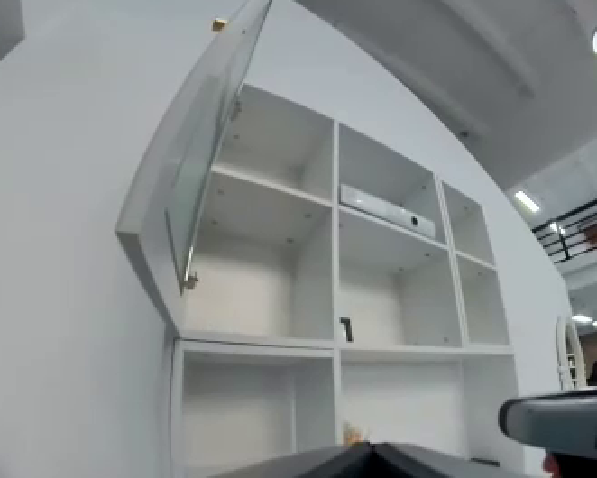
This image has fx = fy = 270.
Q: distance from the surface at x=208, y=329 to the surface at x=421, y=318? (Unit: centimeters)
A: about 62.1 centimeters
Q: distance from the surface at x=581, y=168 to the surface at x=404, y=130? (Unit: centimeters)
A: about 554.7 centimeters
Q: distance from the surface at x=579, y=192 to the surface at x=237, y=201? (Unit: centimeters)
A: about 684.2 centimeters
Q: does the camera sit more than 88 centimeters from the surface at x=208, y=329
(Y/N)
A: N
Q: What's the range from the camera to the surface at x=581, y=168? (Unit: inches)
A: about 148.9 inches
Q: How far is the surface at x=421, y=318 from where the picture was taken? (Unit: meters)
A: about 0.773 meters
